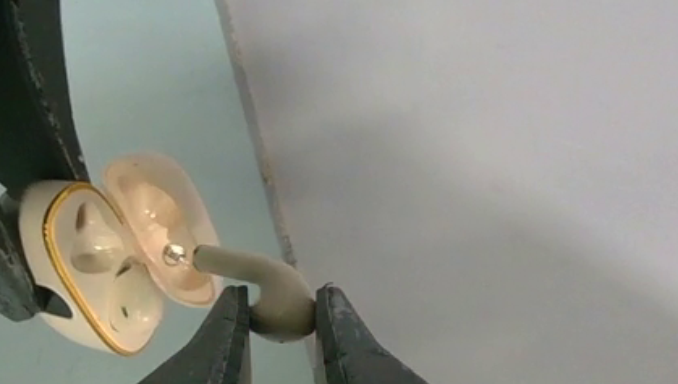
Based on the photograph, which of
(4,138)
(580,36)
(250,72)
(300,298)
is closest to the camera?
(300,298)

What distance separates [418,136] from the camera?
2.050 ft

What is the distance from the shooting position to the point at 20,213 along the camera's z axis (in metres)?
0.16

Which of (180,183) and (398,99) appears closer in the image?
(180,183)

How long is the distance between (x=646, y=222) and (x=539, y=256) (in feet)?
0.29

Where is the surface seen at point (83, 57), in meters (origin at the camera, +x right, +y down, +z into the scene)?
(-0.205, -0.108, 0.548)

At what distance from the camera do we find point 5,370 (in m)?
0.45

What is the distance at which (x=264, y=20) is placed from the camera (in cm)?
68.8

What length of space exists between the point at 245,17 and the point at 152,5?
0.356 ft

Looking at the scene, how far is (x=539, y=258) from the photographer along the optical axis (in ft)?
1.93

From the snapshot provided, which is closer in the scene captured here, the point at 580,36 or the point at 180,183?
the point at 180,183

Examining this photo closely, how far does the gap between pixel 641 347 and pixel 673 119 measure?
7.01 inches

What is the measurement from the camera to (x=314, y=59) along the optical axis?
2.189 ft

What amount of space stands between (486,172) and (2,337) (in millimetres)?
398

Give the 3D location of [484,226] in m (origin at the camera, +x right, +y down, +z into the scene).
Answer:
(0.124, 0.030, 0.608)

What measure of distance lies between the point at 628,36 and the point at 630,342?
23.5 cm

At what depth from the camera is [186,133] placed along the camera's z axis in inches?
24.62

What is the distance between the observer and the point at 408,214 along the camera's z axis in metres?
0.65

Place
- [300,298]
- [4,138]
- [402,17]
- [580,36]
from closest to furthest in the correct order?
[300,298]
[4,138]
[580,36]
[402,17]

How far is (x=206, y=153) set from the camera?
642 millimetres

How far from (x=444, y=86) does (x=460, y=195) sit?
94 mm

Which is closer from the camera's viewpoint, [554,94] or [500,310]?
[554,94]

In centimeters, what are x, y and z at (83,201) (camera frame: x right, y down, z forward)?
(-6.2, 0.2, 16.5)
